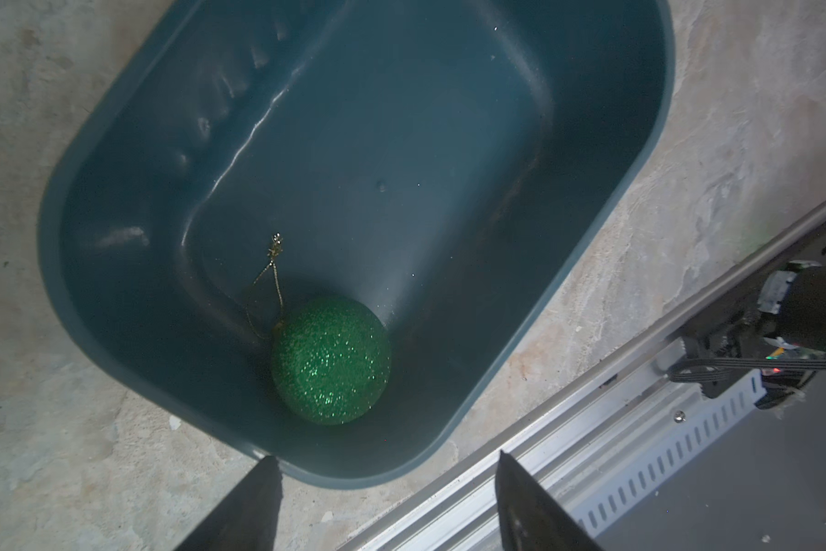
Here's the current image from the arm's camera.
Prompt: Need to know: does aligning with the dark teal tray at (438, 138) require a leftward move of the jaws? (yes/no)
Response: No.

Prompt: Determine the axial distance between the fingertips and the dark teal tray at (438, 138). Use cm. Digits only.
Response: 13.4

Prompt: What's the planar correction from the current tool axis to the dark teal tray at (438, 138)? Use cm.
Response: right: 2.7 and up: 8.0

